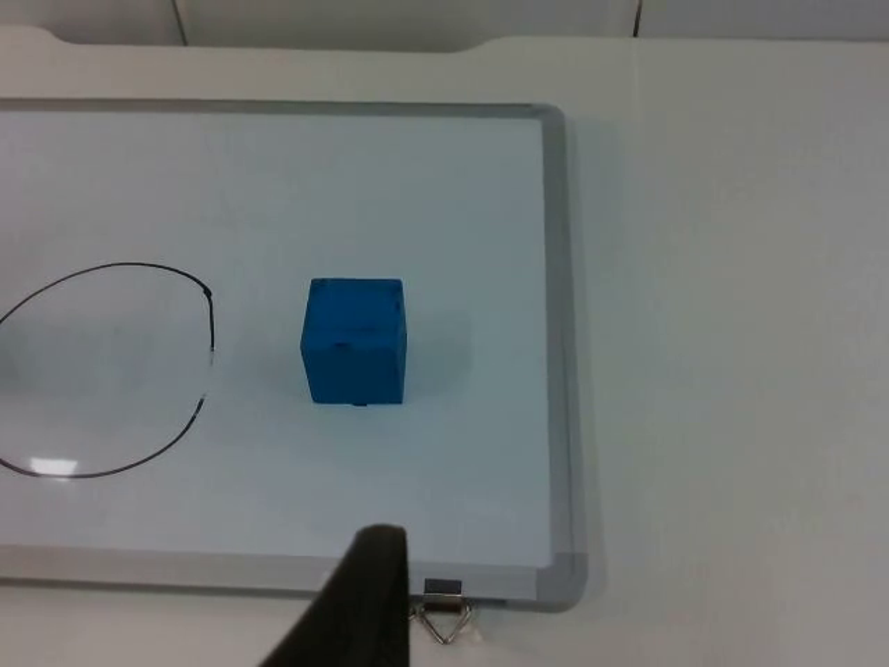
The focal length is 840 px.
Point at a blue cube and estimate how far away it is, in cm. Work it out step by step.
Pixel: (353, 346)
Edge pixels: (351, 403), (355, 279)
Size in the image = √((355 − 351)² + (403 − 279)²) = 124 px
Real size ≈ 6.7 cm
Distance = focal length × real size / size in the image = 840 × 6.7 / 124 = 45.4 cm
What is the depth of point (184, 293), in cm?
52.5
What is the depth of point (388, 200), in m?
0.574
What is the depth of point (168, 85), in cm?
68.4
